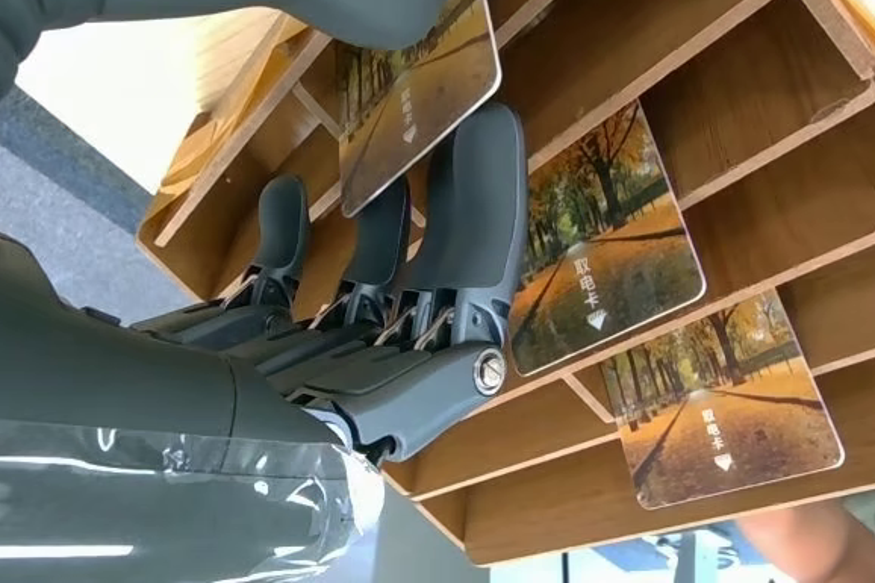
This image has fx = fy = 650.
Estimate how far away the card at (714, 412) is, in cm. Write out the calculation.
True size ≈ 5.1 cm
Edge pixels: (624, 447), (811, 375)
Size in the image = √((811 − 624)² + (447 − 375)²) = 200 px
Distance = focal length × true size / size in the image = 650 × 5.1 / 200 = 16.6 cm
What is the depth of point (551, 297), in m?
0.16
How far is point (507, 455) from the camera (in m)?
0.21
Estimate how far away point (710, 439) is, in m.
0.17
